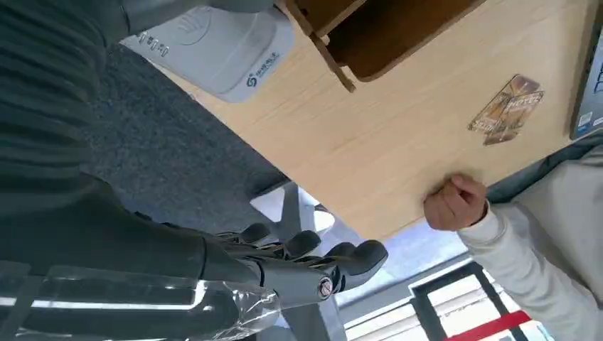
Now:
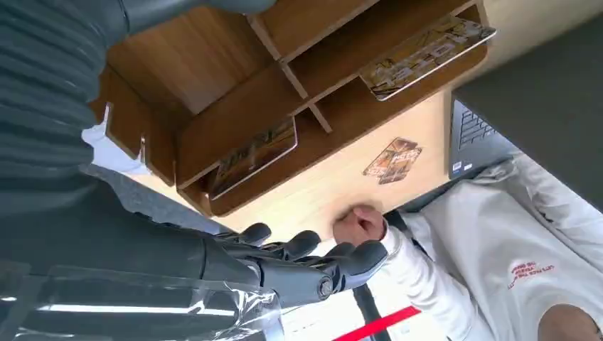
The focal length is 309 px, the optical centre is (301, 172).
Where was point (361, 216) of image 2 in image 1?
[462, 187]
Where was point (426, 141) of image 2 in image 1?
[551, 82]
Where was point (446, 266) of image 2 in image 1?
[556, 263]
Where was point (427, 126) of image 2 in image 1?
[555, 59]
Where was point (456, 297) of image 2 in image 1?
[578, 299]
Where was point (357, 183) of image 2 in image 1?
[459, 142]
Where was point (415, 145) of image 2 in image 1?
[537, 86]
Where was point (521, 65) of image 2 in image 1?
out of view
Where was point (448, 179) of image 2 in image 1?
[569, 140]
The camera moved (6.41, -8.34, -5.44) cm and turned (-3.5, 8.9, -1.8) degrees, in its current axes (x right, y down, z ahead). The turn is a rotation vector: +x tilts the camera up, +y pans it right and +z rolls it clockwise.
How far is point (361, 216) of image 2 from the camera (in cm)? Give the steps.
Match in image 1: (462, 187)
Lens distortion: small
Corrected for the turn = (462, 187) rotated by (3.5, -8.9, 1.8) degrees = (405, 172)
Disparity in x = 405 - 361 = 44 px
Pixels from centre = 405 - 301 = 104 px
Depth = (focal length * move right - pixels from centre * move ahead) / disparity = (309 * 6.41 - 104 * (-5.44)) / 44 = (1980.69 - (-565.76)) / 44 = 2546.45 / 44 = 57.9 cm
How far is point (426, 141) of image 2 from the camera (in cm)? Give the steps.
Match in image 1: (551, 82)
Lens distortion: small
Corrected for the turn = (551, 82) rotated by (3.5, -8.9, 1.8) degrees = (486, 78)
Disparity in y = 78 - 141 = -63 px
Pixels from centre = 78 - 172 = -94 px
Depth = (focal length * move down - pixels from centre * move ahead) / disparity = (309 * (-8.34) - (-94) * (-5.44)) / (-63) = (-2577.06 - 511.36) / (-63) = -3088.42 / (-63) = 49.0 cm
